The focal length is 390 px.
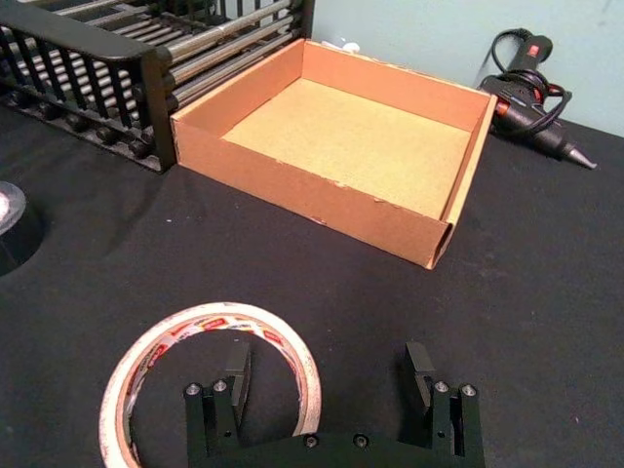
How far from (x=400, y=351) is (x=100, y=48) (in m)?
0.237

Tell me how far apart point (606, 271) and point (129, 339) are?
295mm

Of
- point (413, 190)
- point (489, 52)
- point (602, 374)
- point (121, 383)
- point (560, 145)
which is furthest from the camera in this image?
point (489, 52)

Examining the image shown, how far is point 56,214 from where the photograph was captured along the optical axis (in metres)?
0.241

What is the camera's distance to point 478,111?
14.09 inches

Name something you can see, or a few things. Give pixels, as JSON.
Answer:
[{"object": "flat white ring-shaped tape roll", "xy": [211, 375]}]

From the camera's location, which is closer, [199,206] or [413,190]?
[199,206]

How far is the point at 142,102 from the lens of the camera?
247 millimetres

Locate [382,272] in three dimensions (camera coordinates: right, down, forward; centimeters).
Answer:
(4.2, 2.0, 23.4)

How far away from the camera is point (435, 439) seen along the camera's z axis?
140 millimetres

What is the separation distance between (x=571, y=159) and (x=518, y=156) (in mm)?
50

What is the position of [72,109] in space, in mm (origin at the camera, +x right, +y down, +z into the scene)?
(-185, -100, 291)

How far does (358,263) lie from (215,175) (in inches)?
4.79

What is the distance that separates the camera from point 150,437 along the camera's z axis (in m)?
0.159

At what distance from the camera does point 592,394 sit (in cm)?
19.1

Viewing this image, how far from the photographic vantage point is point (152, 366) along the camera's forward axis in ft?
0.592

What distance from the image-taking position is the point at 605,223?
0.291 metres

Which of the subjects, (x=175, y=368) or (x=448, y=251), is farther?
(x=448, y=251)
